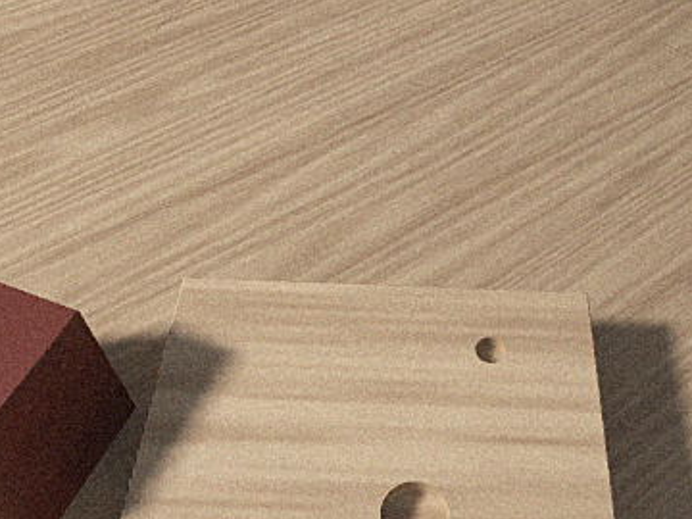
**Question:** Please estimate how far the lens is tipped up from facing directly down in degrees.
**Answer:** 39

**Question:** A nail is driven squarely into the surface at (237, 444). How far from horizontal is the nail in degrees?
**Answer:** 90

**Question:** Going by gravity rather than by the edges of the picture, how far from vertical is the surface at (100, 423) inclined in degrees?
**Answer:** 0

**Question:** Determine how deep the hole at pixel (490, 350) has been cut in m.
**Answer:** 0.004

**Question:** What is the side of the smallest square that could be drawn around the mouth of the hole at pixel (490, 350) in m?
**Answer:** 0.008

